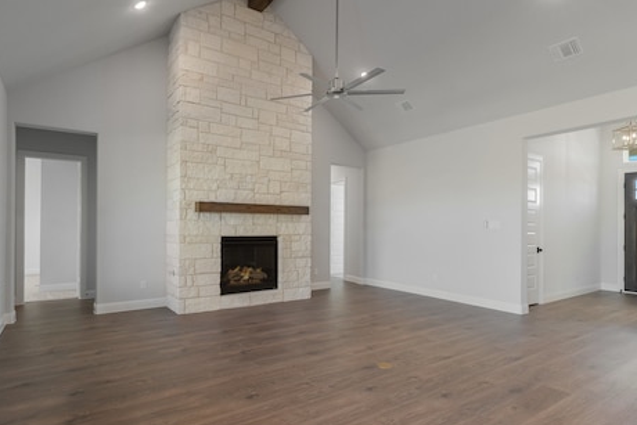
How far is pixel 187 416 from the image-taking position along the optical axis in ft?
7.83

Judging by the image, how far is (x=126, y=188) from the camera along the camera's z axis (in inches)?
211

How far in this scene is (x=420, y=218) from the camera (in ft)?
23.8

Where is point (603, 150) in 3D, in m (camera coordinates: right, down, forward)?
(5.45, -1.18, 8.15)

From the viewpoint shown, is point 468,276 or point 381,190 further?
point 381,190

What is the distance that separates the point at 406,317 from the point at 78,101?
17.3 ft

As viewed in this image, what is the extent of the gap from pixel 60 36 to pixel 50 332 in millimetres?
3211

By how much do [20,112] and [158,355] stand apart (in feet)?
12.0

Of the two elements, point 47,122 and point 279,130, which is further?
point 279,130

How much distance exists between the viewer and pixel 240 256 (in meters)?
5.88

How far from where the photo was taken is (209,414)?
7.95ft

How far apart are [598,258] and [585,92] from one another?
4.44m

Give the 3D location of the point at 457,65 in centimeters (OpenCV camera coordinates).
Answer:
(183, -195, 552)

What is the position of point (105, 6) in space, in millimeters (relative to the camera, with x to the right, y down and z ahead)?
(-2169, -2089, 3867)

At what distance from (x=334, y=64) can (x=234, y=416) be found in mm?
5653

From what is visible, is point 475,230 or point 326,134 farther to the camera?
point 326,134

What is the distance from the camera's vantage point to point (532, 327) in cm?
498

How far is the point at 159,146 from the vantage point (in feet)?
18.6

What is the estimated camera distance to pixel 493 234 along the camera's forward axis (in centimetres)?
613

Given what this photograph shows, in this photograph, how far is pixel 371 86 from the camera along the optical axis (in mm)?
6534

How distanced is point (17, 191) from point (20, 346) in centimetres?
272

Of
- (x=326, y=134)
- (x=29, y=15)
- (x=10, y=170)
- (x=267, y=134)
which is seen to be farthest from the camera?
(x=326, y=134)

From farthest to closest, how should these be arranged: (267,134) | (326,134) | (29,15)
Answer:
(326,134)
(267,134)
(29,15)
